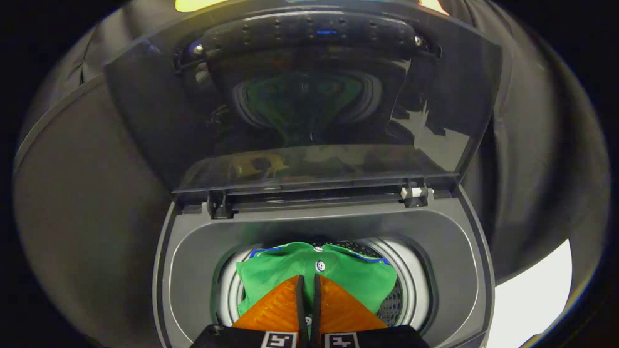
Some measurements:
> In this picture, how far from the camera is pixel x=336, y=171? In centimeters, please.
~20.1 cm
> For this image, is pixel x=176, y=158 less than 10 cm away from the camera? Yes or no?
no
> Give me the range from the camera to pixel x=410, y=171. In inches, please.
~8.0 in
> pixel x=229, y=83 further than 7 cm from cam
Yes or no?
yes
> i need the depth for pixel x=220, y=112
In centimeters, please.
~14.7 cm
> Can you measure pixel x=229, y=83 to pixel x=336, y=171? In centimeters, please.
~13.4 cm
